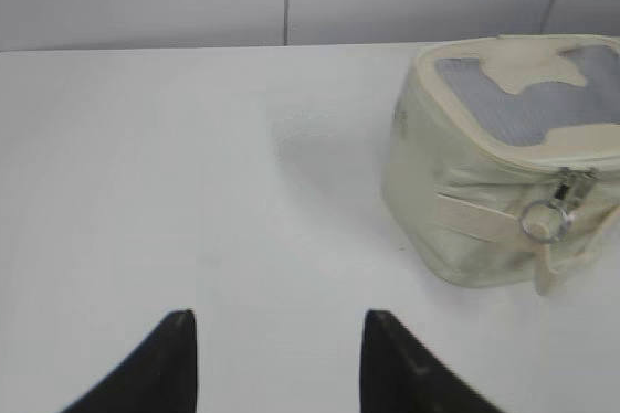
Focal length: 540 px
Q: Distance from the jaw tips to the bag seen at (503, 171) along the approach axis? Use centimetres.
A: 17.5
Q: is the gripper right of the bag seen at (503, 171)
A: no
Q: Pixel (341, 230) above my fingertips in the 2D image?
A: yes
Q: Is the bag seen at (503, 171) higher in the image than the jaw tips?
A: yes
